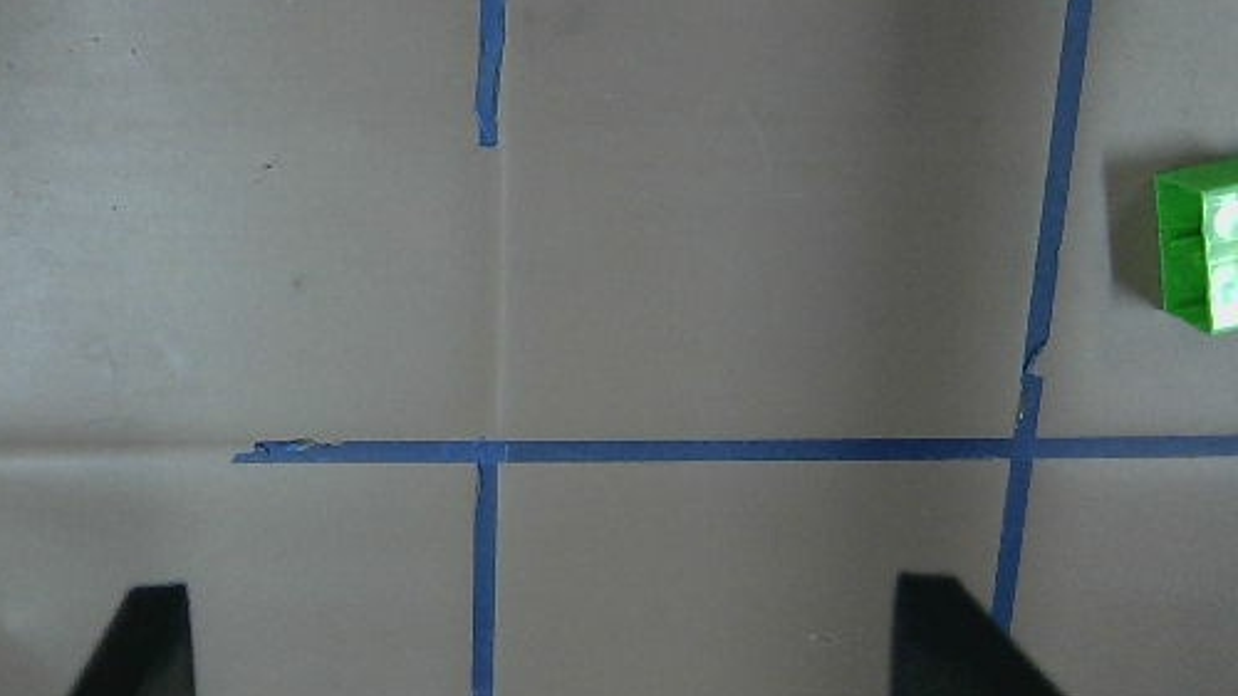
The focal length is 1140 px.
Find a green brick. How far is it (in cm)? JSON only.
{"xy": [1199, 246], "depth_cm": 46.2}
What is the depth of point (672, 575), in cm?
52.4
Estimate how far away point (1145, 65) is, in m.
0.472
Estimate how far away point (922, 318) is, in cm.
49.6
